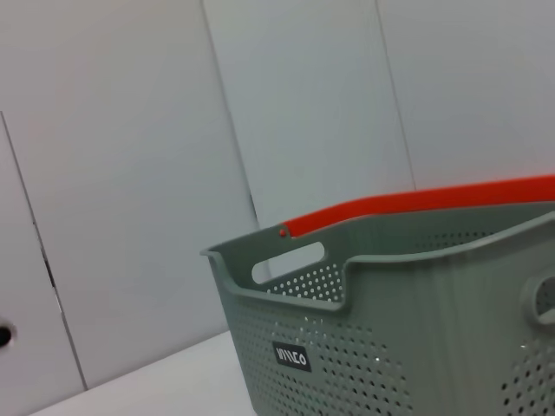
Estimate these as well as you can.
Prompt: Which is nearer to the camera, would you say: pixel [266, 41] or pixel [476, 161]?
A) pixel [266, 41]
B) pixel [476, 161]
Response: B) pixel [476, 161]

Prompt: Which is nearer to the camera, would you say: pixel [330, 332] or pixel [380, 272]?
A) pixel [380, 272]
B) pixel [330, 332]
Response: A) pixel [380, 272]

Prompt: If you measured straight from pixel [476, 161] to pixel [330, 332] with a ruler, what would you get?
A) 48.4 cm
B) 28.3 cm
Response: B) 28.3 cm

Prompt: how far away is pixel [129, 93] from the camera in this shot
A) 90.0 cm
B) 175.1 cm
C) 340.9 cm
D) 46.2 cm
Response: A) 90.0 cm

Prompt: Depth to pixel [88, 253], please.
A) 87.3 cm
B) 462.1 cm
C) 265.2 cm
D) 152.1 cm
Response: A) 87.3 cm

